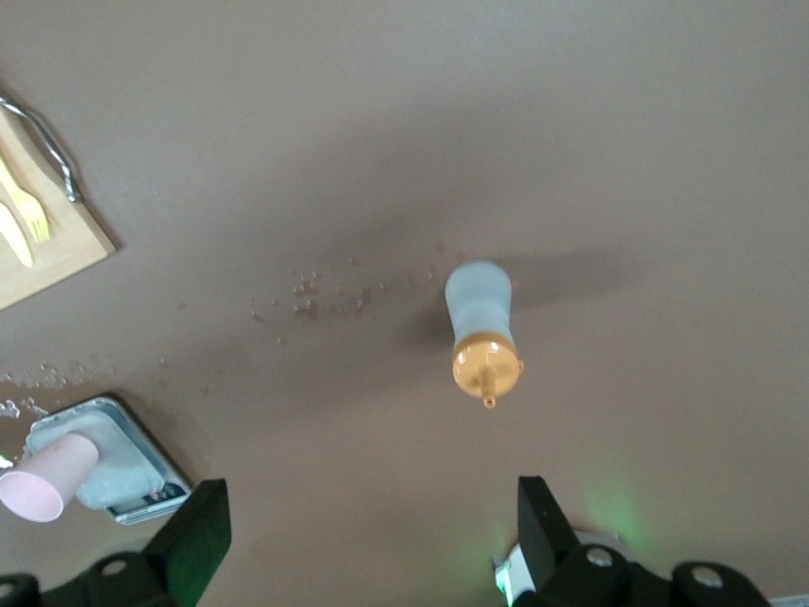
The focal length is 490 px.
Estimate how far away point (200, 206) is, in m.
0.518
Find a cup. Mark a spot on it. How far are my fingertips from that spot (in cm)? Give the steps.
Where the fingertips would meet: pixel (375, 483), depth ≈ 16.4 cm
Cup: pixel (38, 487), depth ≈ 55.7 cm
Forward = object depth - fingertip depth = 55.7 - 16.4 = 39.3 cm
Right of the fingertips ≈ -41.3 cm
Down from the fingertips ≈ 14.9 cm
Straight-line distance = sqrt(forward^2 + right^2 + down^2) = sqrt(39.3^2 + (-41.3)^2 + 14.9^2) = 58.9 cm
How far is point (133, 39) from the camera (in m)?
0.450
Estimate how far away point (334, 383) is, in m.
0.608
